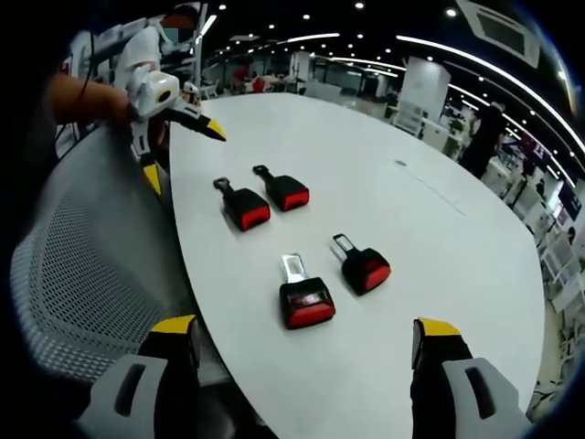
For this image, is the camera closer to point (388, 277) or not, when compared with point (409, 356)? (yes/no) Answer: no
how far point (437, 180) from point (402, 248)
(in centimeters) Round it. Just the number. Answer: 42
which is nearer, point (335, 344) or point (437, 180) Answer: point (335, 344)
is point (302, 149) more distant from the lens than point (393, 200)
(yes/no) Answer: yes
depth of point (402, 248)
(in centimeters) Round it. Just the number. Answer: 29
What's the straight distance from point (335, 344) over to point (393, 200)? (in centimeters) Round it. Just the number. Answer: 32
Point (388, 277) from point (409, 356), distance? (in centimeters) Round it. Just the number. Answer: 12
